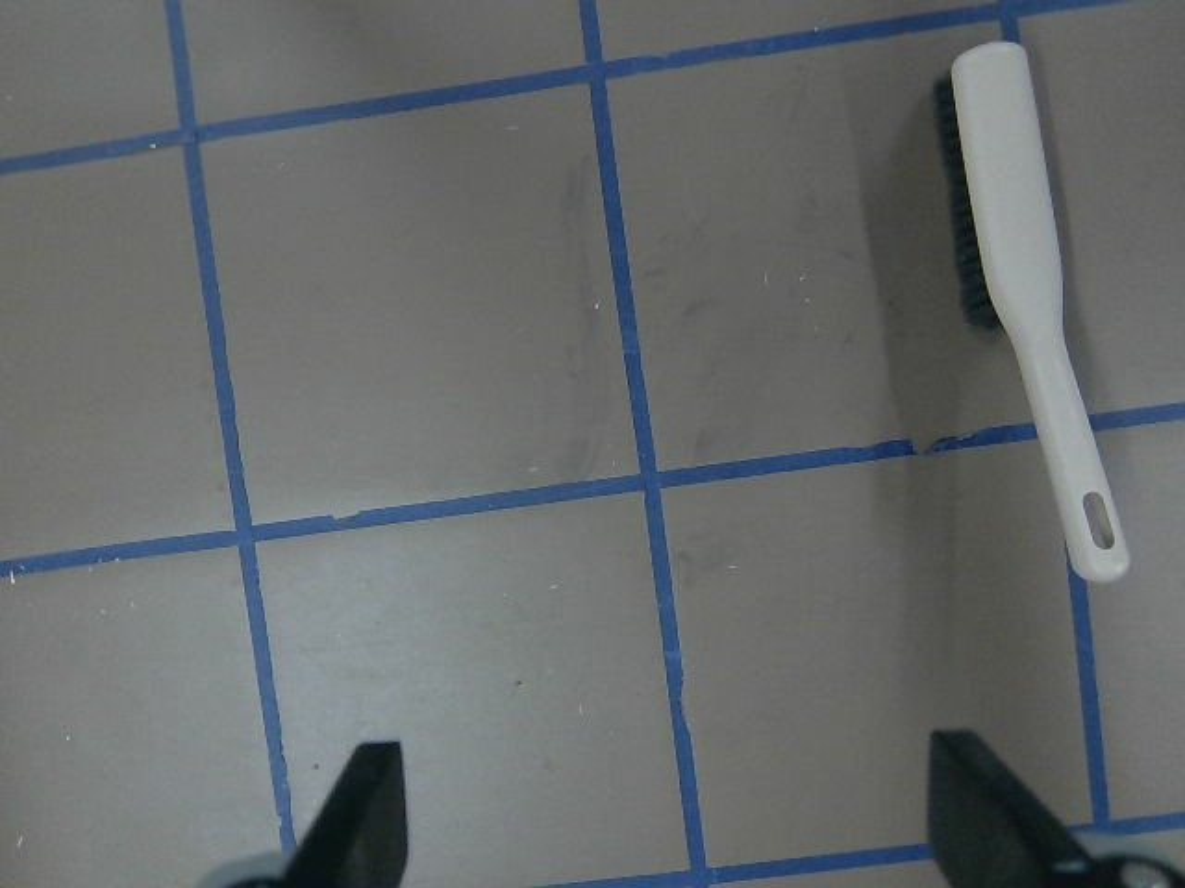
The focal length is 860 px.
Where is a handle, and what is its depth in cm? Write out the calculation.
Pixel: (1097, 544)
Edges: (1042, 338), (1106, 581)
Apparent span = sqrt((1106 - 1042)^2 + (581 - 338)^2) = 251 px
Actual span: about 12.4 cm
Distance from the camera = focal length * actual span / apparent span = 860 * 12.4 / 251 = 42.5 cm
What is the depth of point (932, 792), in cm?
14.5
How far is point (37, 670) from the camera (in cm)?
52.2
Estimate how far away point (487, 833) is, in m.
0.517
